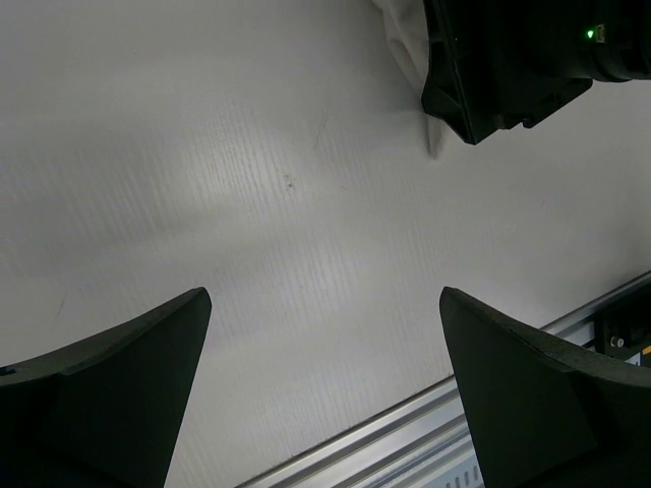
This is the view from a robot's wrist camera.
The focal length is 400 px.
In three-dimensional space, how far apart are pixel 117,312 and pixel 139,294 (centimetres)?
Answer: It's about 1.7 centimetres.
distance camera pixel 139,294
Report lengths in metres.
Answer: Its depth is about 0.242 metres.
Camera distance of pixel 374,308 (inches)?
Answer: About 12.2 inches.
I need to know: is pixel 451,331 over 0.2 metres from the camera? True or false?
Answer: False
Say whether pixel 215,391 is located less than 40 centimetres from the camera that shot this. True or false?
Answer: True
